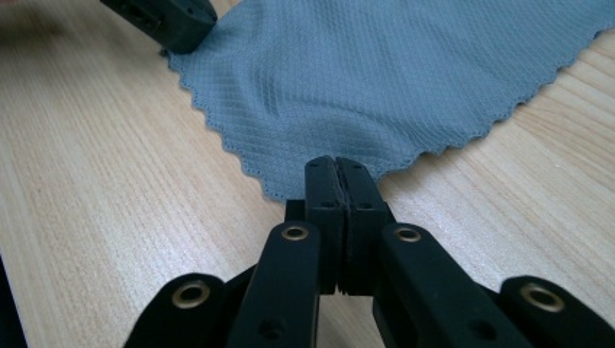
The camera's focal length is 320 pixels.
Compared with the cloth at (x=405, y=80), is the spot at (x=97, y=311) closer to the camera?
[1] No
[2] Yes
2
